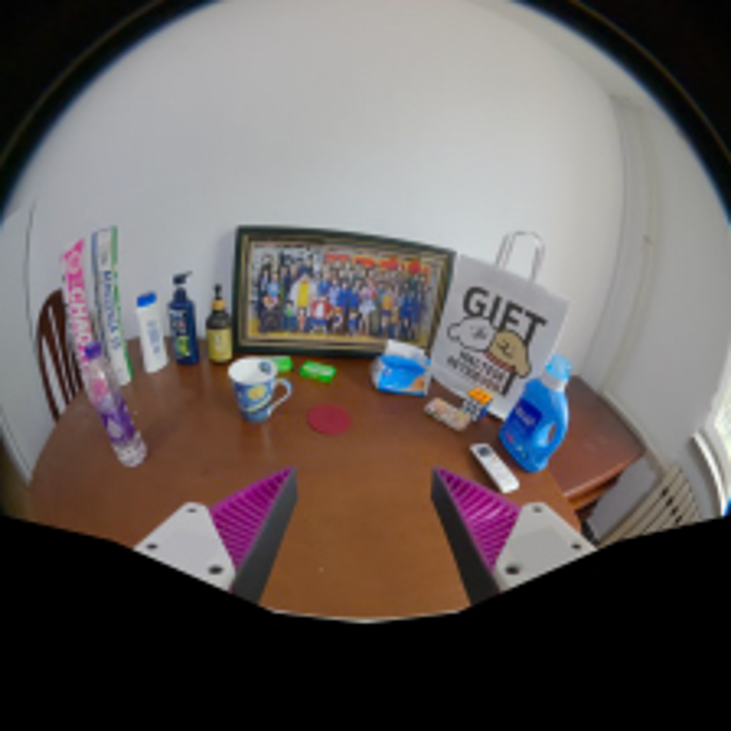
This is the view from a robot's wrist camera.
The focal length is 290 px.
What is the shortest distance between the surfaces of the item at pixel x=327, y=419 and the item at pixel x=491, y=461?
approx. 0.259 m
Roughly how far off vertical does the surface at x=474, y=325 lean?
approx. 3°
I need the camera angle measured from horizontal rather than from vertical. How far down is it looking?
approx. 30°
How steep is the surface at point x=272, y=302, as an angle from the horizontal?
approx. 79°
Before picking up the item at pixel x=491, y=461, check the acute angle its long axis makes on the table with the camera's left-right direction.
approx. 75°
